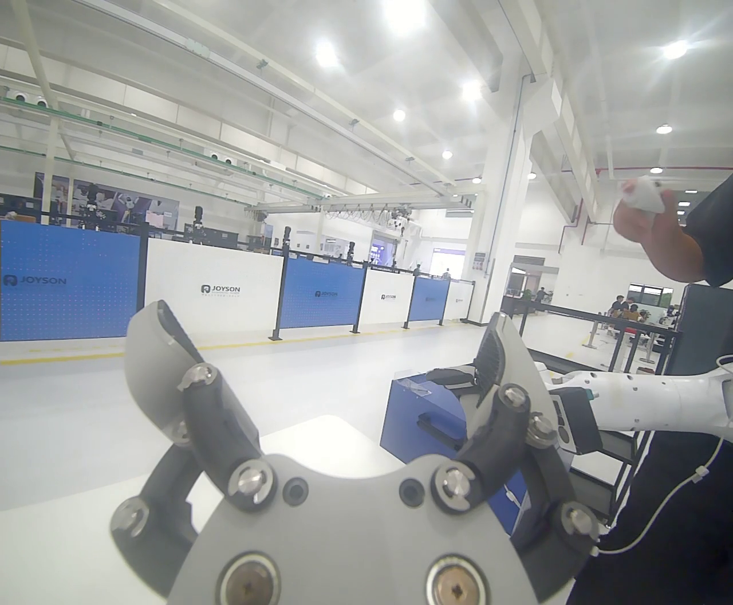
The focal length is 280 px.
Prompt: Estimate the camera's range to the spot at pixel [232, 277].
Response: 3.112 m.

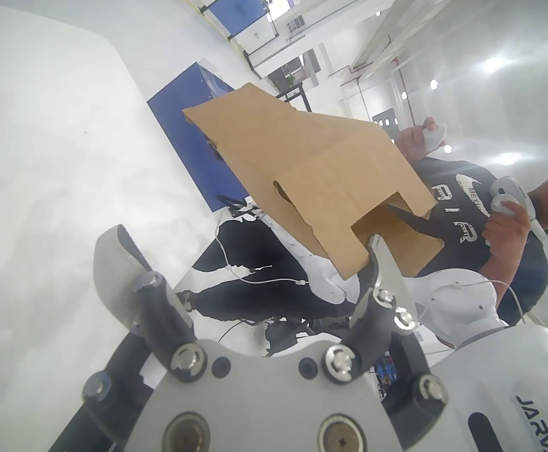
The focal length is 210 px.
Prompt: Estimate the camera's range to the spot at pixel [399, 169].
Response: 0.127 m.

